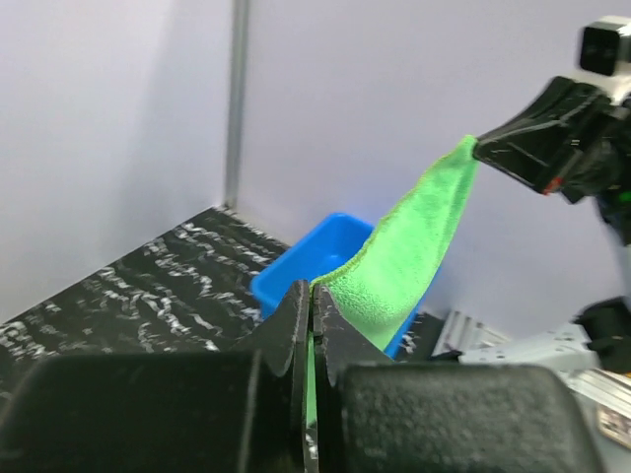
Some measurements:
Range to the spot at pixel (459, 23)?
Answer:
71.8 centimetres.
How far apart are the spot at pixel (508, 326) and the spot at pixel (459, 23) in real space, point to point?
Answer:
69.8 centimetres.
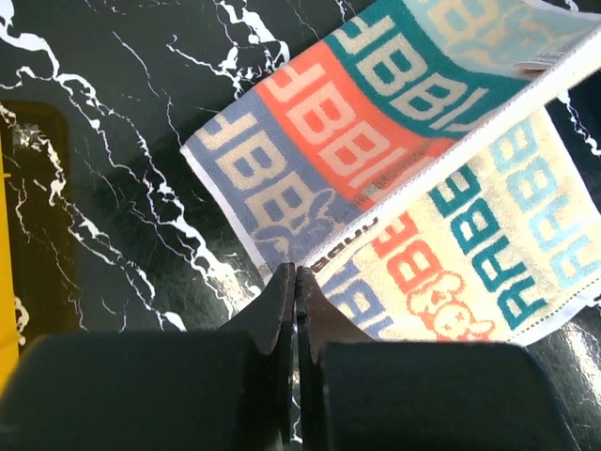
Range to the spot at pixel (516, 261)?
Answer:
31.3 centimetres.
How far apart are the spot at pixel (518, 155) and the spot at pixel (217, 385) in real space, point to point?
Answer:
33.2 centimetres.
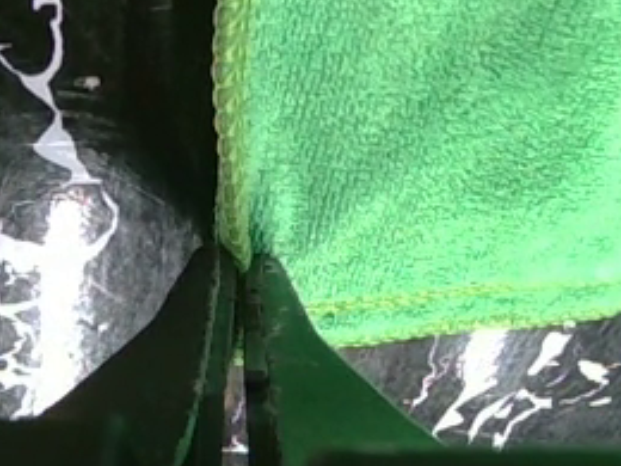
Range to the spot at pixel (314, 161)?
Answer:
14.7 centimetres.
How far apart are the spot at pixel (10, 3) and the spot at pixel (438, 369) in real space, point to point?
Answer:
12.9 centimetres.
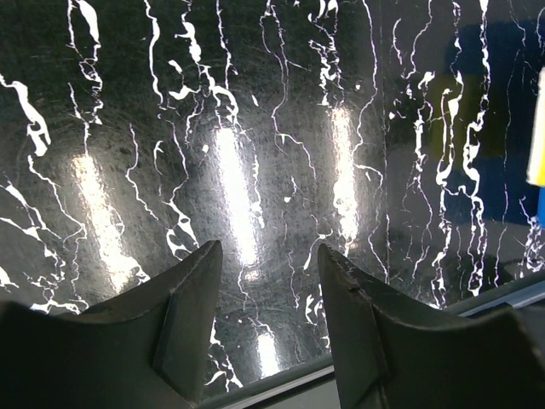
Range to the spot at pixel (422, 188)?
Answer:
37.0 centimetres.
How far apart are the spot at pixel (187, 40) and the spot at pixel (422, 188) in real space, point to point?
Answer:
28.2 centimetres.
